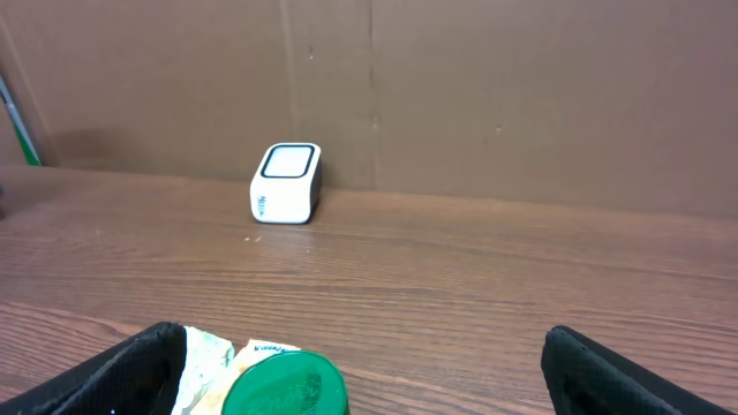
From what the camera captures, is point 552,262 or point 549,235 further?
point 549,235

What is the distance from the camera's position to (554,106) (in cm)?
52.7

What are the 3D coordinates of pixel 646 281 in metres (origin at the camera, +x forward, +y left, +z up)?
(0.403, -0.305, -0.083)

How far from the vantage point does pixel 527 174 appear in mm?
576

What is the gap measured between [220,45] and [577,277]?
63.3 centimetres

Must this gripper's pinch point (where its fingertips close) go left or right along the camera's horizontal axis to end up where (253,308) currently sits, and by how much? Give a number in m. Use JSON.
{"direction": "left", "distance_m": 0.116}

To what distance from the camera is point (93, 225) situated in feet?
1.873

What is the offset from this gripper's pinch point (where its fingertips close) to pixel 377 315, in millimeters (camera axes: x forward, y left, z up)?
(277, -12, -74)

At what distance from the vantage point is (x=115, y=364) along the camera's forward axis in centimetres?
7.1

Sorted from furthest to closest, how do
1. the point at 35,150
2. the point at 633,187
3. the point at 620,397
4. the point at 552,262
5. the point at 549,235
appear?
the point at 35,150 > the point at 633,187 > the point at 549,235 > the point at 552,262 > the point at 620,397

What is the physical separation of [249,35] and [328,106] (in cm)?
17.1

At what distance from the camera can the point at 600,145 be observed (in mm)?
531

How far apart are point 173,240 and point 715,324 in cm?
62.2

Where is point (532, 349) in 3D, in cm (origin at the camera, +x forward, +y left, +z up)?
(32.4, -14.5, -12.6)

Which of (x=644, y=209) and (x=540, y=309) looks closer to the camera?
(x=540, y=309)

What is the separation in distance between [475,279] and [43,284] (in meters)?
0.502

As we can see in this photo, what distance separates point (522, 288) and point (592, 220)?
21.2 cm

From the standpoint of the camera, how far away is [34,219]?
0.595 m

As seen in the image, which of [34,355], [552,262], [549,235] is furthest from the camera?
[549,235]

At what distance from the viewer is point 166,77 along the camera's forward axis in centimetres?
68.7

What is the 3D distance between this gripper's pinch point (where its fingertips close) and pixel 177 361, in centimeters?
4.7

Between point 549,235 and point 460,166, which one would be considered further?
point 460,166

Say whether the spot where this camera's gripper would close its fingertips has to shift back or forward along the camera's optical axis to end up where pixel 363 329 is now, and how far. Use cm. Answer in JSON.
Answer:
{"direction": "forward", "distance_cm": 25.9}

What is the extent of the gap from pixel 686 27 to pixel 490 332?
44.6cm

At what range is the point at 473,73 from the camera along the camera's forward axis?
53.8cm

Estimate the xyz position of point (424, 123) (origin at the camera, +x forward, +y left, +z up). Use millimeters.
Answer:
(587, -93, 129)

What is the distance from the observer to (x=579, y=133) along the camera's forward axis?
53.2cm
